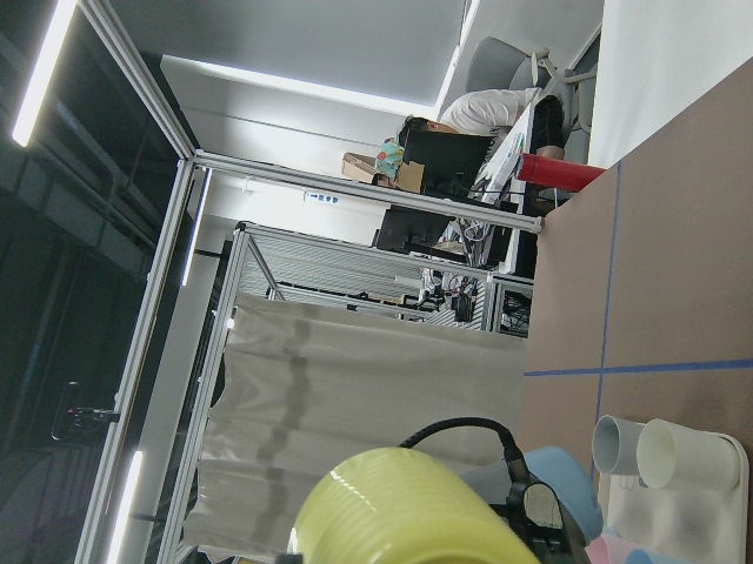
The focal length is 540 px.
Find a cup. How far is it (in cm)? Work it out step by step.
Location: (680, 457)
Endpoints: (688, 428), (688, 488)
Size in pixels = 488 - 428 = 60 px
True size: about 6.3 cm
Depth = focal length * true size / size in pixels = 540 * 6.3 / 60 = 56.7 cm
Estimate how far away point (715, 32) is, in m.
0.968
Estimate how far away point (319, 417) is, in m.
1.846
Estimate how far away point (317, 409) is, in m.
1.851
